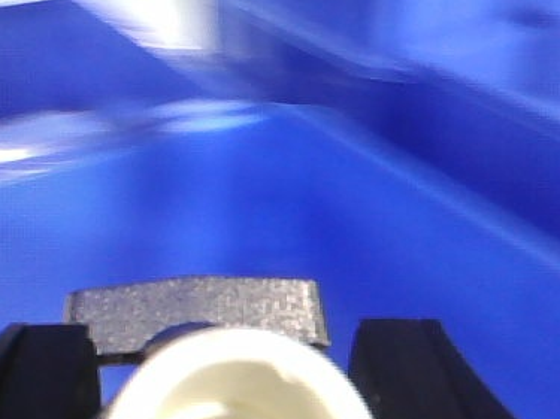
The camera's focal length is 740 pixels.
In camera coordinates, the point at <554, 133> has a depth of 512 mm.
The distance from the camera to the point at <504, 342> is 414 mm.
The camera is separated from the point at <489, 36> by 718 mm.
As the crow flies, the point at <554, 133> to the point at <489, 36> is 235 mm.
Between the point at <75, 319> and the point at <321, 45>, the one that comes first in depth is the point at <75, 319>.
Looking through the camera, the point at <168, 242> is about 567 mm away.
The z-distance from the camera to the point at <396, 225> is 490 mm.
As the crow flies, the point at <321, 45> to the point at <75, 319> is 633 mm.
